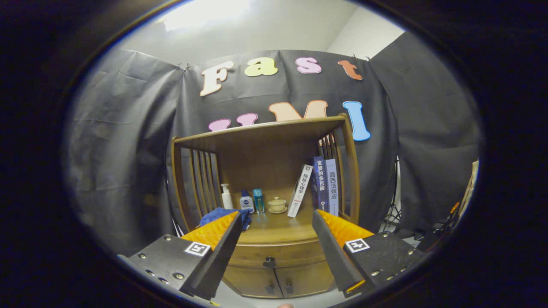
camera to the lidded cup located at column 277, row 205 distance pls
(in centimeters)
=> 57.0 centimeters.
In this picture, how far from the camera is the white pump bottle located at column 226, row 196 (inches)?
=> 23.8 inches.
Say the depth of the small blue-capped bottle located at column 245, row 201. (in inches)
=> 24.2 inches.
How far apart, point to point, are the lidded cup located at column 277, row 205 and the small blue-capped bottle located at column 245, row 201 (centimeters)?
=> 15.3 centimeters.
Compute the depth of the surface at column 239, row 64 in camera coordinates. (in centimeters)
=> 80.7 centimeters.
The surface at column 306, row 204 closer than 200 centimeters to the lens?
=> Yes.
